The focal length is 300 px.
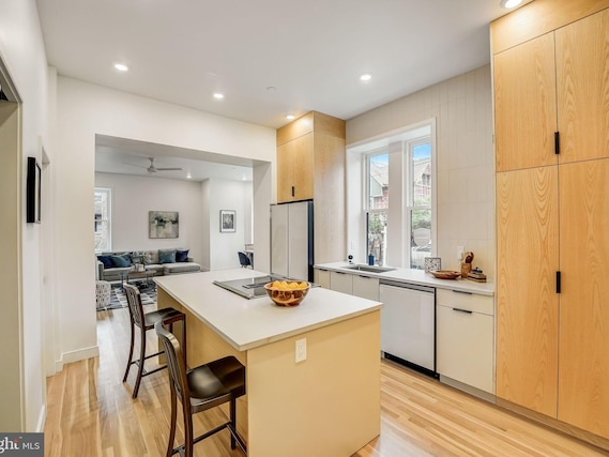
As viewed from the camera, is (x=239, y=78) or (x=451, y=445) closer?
(x=451, y=445)

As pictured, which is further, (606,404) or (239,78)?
(239,78)

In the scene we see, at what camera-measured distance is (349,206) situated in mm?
4342

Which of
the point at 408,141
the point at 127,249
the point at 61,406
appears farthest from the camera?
the point at 127,249

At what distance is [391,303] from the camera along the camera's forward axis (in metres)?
3.04

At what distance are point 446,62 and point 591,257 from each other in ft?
6.74

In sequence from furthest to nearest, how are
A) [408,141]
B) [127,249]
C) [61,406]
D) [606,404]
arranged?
[127,249], [408,141], [61,406], [606,404]

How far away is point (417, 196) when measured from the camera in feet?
12.3

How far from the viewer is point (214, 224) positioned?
8812 mm

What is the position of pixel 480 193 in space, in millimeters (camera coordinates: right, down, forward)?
(1720, -344, 2891)

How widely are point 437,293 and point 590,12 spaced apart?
86.2 inches

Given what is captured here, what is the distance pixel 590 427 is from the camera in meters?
1.83

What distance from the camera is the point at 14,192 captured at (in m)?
1.53

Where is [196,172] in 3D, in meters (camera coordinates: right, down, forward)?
(-2.79, -1.44, 7.88)

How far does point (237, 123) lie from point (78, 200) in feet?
7.14

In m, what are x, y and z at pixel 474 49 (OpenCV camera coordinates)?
(1.50, -1.57, 2.60)

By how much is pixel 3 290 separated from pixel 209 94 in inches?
111

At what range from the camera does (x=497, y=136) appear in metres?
2.26

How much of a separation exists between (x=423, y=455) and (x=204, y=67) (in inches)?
142

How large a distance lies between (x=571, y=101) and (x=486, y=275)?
5.07ft

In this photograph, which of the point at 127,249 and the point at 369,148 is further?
the point at 127,249

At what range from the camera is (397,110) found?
3.64m

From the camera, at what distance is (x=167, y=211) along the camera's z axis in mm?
8796
